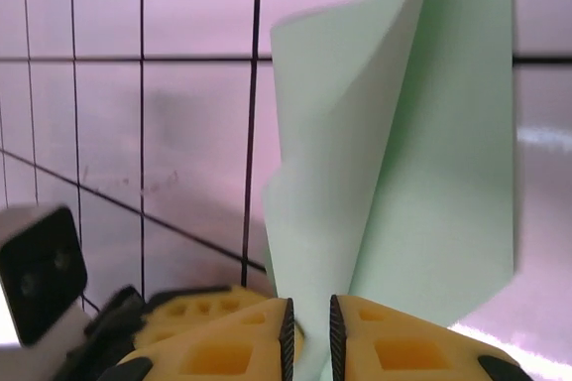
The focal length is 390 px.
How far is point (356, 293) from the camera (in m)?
0.161
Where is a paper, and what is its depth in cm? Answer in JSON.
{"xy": [396, 215], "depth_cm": 14.6}
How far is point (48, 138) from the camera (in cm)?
35.6
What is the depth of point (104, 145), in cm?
28.7
